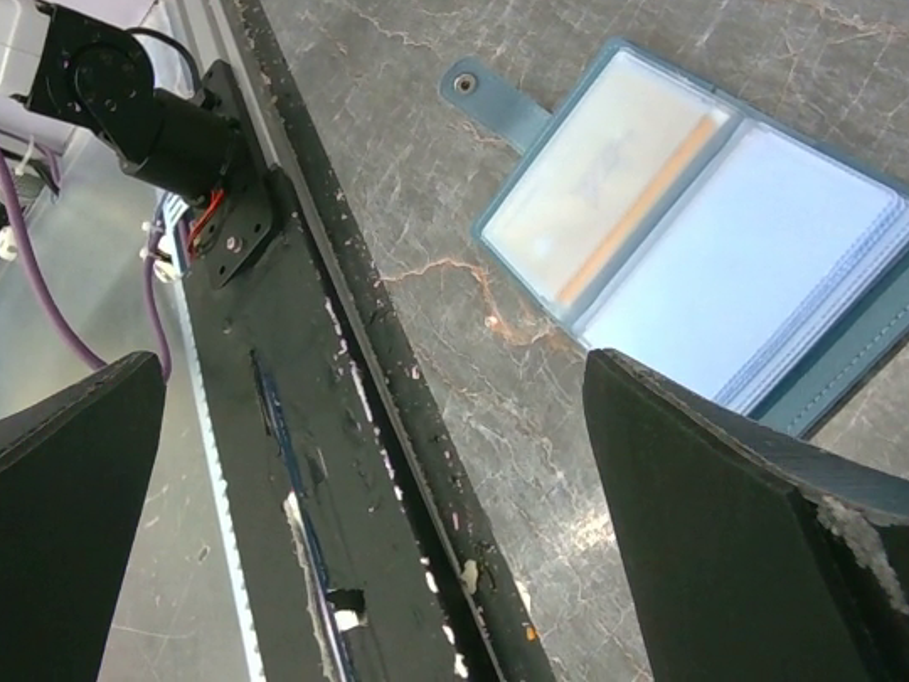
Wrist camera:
Does the end effector need a leftward or rightward shift to align with the card holder at pixel [712, 246]? -> Right
What's the approach distance from the fingertips to the card holder at pixel [712, 246]? Give it in cm. -> 7.9 cm
